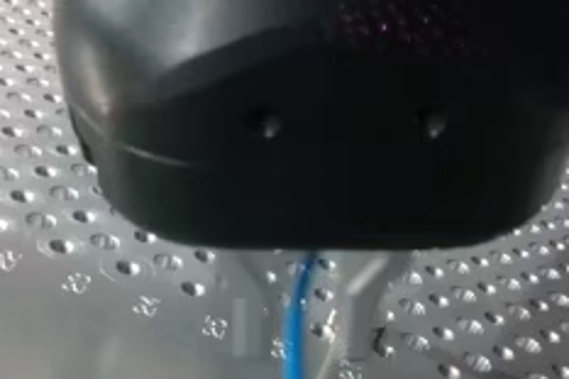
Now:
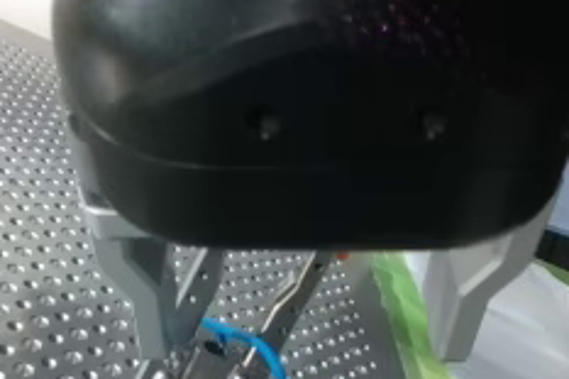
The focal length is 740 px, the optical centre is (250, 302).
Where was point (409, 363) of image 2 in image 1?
out of view
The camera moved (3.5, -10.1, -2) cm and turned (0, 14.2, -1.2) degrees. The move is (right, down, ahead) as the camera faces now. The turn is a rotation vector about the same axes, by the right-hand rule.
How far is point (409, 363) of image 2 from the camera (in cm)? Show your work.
Match in image 1: out of view, so can't triangulate
Estimated depth: about 51.5 cm
